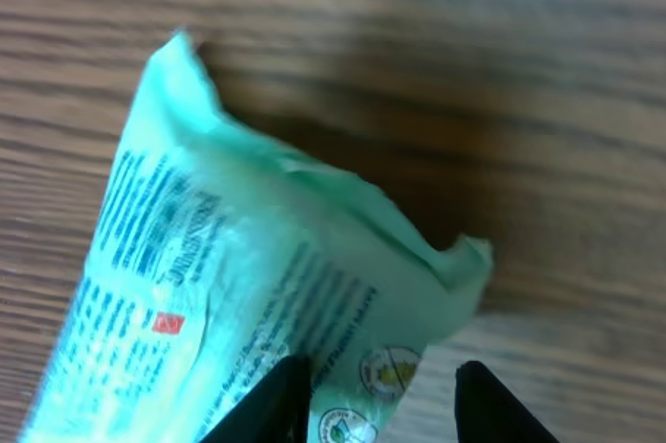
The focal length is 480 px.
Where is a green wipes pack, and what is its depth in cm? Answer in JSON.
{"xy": [260, 263], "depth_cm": 8.6}
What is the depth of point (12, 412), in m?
0.134
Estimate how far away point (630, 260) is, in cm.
10.4
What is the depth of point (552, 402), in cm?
11.5
